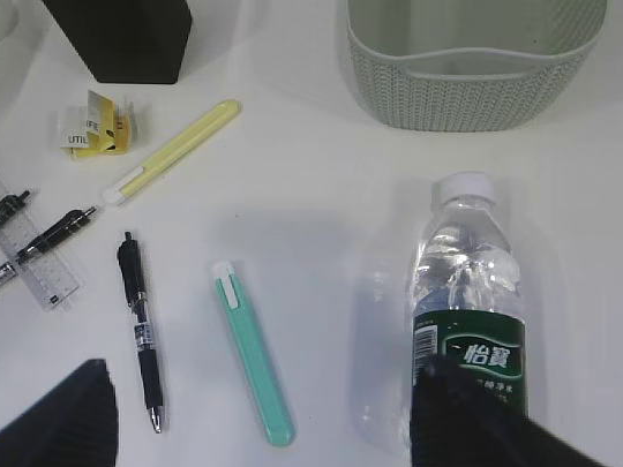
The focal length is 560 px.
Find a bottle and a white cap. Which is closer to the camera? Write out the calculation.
Bottle: pixel (464, 291), depth ≈ 31.3 cm
White cap: pixel (472, 183), depth ≈ 34.8 cm
Depths: 31.3 < 34.8
Answer: bottle
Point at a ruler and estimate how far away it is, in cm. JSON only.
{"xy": [46, 276], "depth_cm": 42.5}
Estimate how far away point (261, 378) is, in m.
0.36
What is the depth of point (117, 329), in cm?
40.0
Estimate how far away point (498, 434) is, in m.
0.09
